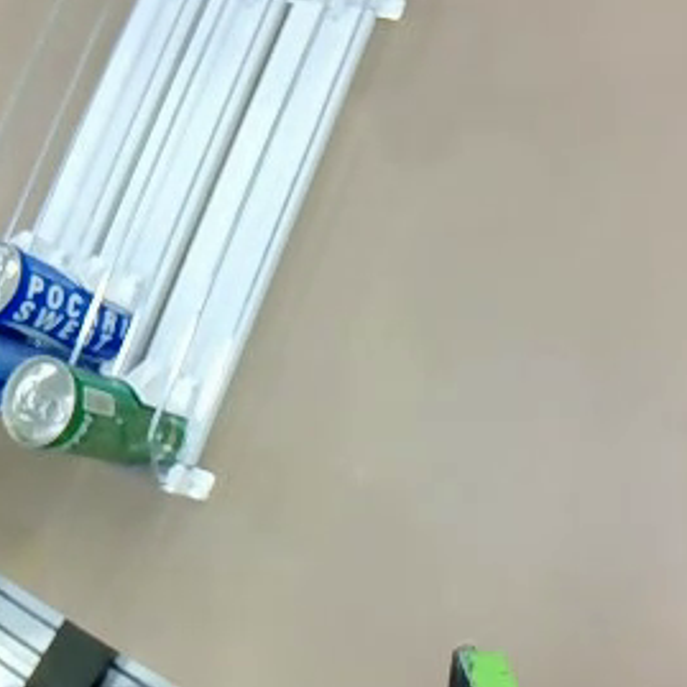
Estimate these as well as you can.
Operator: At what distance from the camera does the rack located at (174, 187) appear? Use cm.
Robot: 67.0 cm
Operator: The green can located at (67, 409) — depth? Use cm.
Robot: 51.1 cm
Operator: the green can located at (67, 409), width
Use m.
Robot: 0.047 m
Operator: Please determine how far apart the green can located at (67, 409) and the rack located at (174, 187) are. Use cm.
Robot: 23.0 cm
